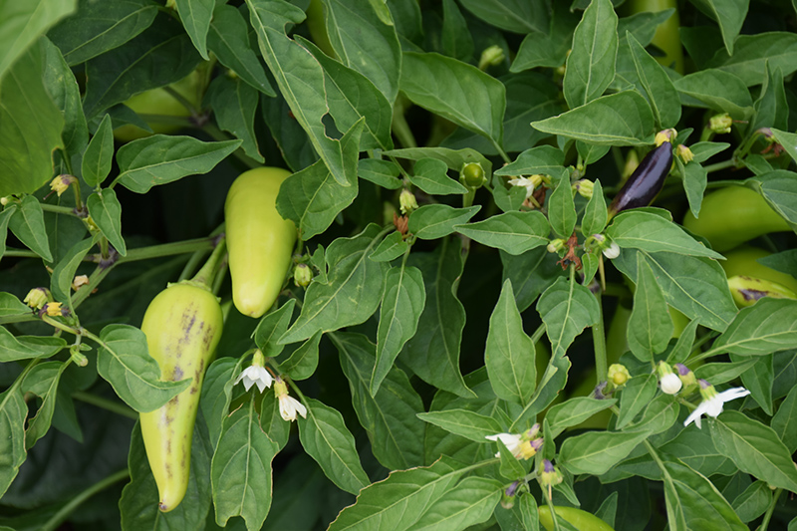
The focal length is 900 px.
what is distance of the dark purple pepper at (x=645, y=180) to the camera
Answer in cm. 35.1 centimetres
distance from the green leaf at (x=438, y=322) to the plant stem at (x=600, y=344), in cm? 6.6 centimetres
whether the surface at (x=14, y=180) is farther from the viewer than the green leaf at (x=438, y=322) No
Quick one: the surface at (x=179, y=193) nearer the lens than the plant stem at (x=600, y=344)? No
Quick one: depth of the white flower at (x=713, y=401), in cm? 31.8 centimetres
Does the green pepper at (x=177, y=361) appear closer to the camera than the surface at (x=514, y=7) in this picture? Yes
